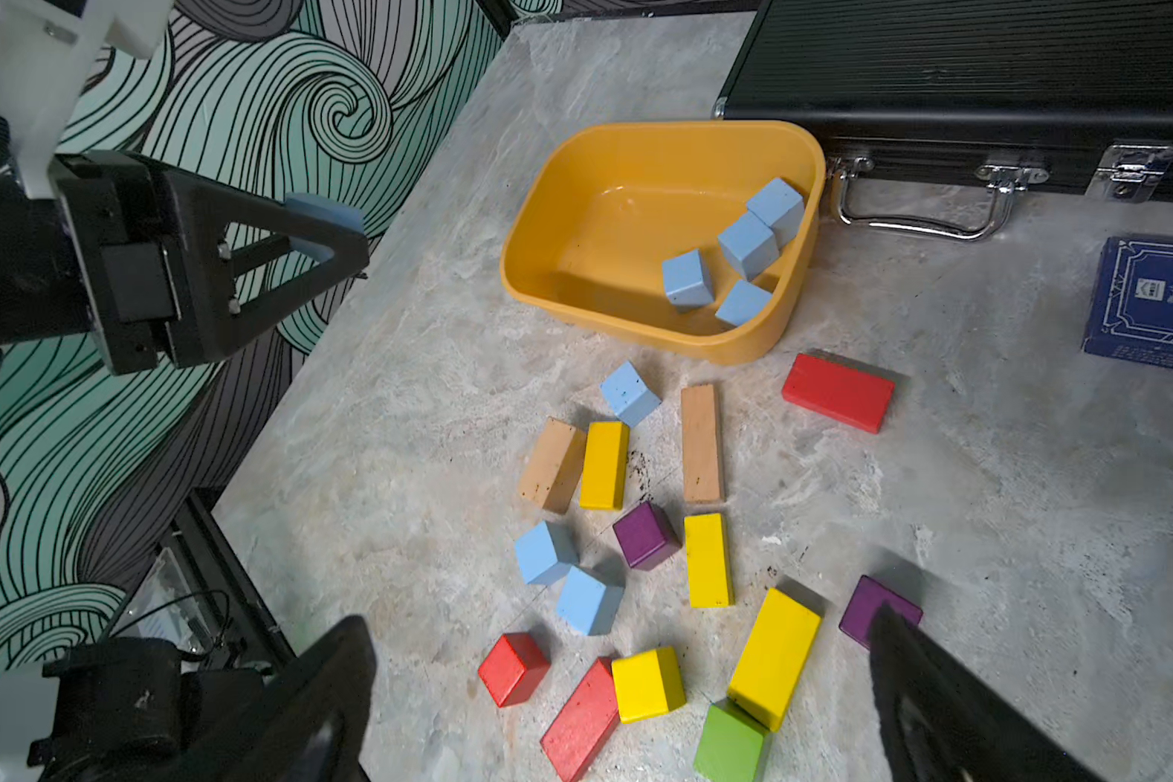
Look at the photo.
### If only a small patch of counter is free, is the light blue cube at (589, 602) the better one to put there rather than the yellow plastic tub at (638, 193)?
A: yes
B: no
A

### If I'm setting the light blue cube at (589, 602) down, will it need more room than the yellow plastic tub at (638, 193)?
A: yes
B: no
B

